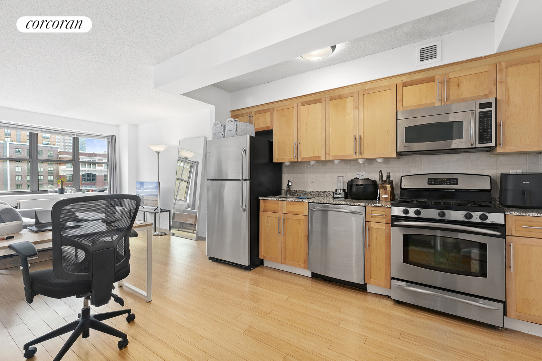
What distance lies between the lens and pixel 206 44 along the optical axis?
2.77 meters

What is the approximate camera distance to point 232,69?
2799mm

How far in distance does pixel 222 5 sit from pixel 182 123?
3837 mm

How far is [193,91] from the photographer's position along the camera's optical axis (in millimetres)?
3748

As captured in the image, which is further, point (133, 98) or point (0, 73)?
point (133, 98)

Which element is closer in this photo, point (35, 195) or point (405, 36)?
point (405, 36)

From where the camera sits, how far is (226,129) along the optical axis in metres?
3.61

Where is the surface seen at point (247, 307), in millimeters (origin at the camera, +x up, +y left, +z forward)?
(-1203, 220, 2322)

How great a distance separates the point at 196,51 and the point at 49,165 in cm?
550

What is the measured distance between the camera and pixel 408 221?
2393mm

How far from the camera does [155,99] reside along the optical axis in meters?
4.53

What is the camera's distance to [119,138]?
690 centimetres

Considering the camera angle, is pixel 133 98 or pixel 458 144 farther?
pixel 133 98

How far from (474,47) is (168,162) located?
5694mm

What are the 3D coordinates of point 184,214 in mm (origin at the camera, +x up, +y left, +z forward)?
(-730, 1877, 5309)

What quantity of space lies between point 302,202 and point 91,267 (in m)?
2.18

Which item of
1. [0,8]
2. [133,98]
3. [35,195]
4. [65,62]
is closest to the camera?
[0,8]

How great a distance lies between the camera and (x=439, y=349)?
1.76 metres

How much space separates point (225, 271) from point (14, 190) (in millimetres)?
5505

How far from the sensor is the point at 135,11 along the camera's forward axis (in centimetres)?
221

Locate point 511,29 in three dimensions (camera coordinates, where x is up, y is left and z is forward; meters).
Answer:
(1.21, -1.93, 1.97)

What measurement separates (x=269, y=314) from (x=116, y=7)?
3.04 meters

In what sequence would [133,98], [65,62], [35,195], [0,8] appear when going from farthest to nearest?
1. [35,195]
2. [133,98]
3. [65,62]
4. [0,8]
